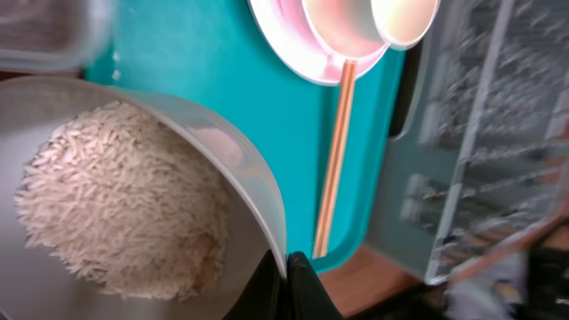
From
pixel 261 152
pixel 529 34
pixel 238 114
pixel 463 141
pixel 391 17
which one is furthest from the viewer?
pixel 529 34

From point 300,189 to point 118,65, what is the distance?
0.20m

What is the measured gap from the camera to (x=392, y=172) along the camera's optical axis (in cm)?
36.6

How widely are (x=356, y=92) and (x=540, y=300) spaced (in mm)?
360

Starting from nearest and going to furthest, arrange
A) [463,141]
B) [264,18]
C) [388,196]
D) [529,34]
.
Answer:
[264,18], [463,141], [388,196], [529,34]

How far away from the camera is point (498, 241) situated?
46.7 cm

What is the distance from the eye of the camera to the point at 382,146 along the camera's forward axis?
36.2cm

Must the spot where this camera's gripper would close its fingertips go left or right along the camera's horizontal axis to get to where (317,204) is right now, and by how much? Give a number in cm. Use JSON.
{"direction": "right", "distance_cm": 3.8}

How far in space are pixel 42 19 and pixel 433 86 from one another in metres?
0.34

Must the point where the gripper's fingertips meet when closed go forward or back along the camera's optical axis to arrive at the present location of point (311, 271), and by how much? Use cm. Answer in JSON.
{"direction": "back", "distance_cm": 1.9}

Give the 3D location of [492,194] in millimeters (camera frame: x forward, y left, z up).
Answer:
(509, -366, -59)

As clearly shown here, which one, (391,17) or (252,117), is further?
(252,117)

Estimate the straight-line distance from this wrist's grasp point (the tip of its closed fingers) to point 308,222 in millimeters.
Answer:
250

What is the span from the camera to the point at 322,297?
63 mm

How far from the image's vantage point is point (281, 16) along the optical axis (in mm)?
241

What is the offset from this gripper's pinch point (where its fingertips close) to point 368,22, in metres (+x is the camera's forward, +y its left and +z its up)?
(0.099, -0.057, 0.128)

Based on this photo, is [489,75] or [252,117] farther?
[489,75]

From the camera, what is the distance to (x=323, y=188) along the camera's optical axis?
33.7cm

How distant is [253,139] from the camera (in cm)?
26.6

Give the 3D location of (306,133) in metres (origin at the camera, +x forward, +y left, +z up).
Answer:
(0.300, -0.021, 0.028)

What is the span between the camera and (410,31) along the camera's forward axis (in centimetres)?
21.1

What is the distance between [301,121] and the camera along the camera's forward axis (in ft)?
0.96

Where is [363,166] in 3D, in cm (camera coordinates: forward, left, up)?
(36.7, -9.8, -0.7)

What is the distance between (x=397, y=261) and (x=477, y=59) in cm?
25.4

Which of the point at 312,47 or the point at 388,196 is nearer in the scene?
the point at 312,47

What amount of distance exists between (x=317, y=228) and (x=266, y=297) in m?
0.29

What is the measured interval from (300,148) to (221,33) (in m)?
0.13
